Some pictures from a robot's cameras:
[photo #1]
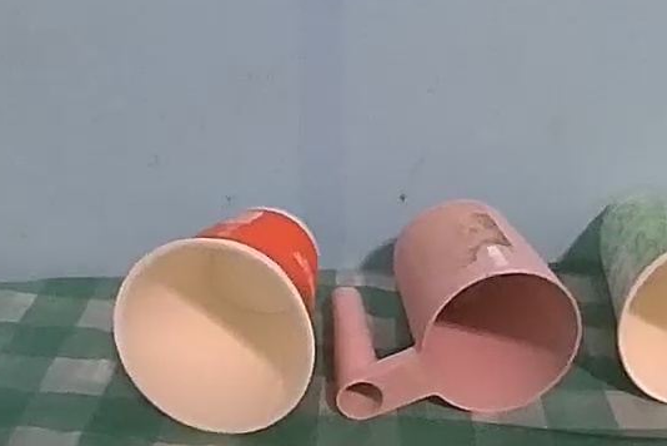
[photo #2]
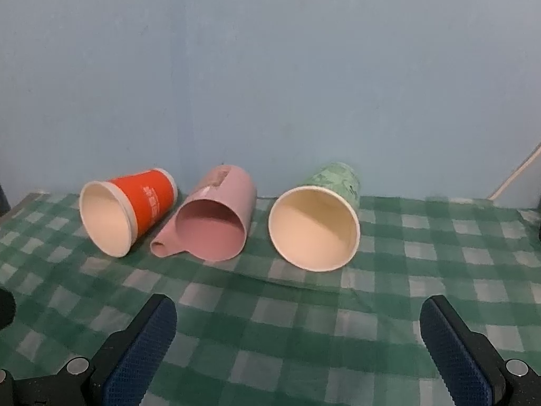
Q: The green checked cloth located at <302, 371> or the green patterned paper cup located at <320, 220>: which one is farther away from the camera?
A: The green patterned paper cup.
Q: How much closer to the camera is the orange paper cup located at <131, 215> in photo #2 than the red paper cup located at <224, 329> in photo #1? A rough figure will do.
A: 5 centimeters.
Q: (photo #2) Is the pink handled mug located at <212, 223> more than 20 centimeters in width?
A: No.
